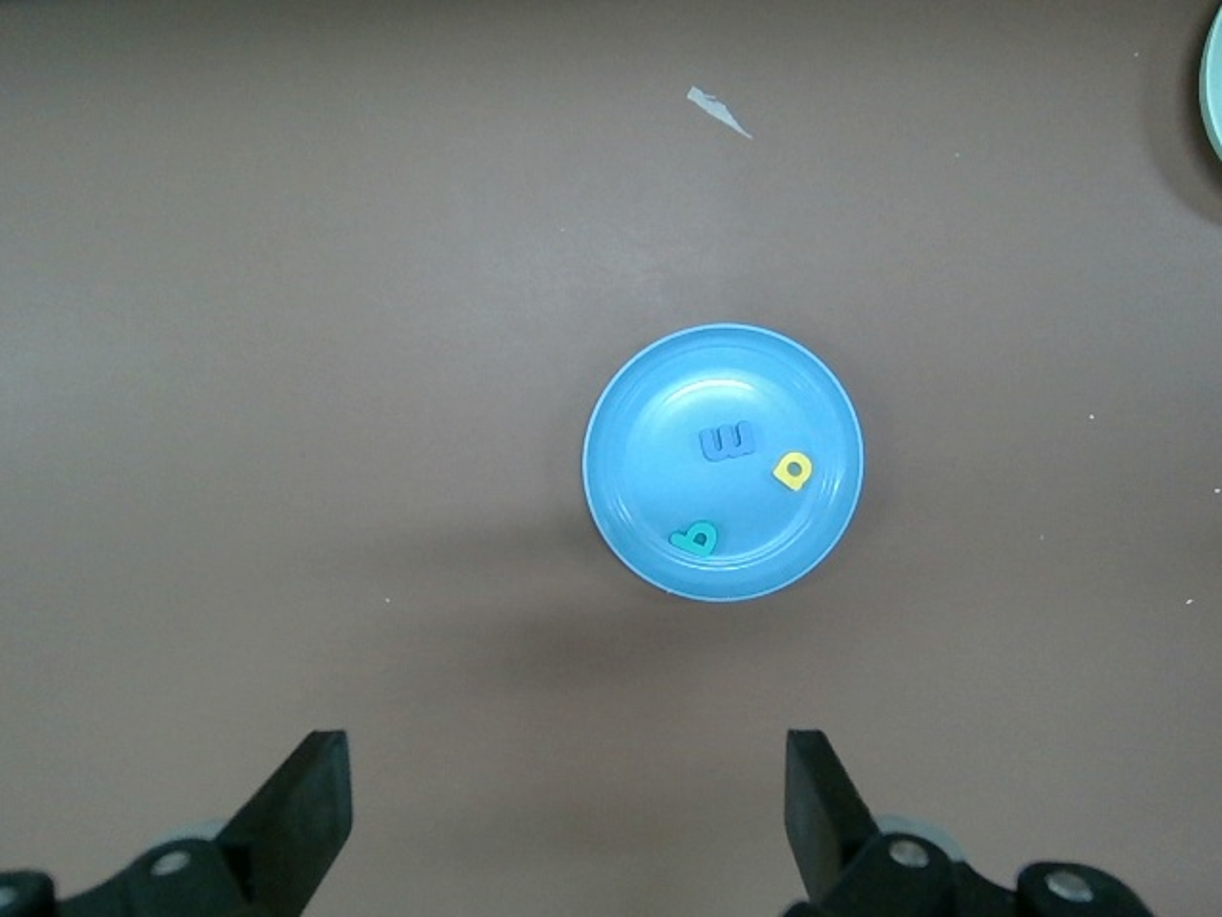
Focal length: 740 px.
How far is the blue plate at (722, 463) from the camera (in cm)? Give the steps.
Physical size ≈ 19.7 cm
Edges: (585, 463), (862, 463)
Apparent size = 862 - 585 = 277 px
Depth = focal length · physical size / apparent size = 740 · 19.7 / 277 = 52.6 cm
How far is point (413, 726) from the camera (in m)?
0.567
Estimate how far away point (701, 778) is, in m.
0.573
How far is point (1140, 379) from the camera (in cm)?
54.1
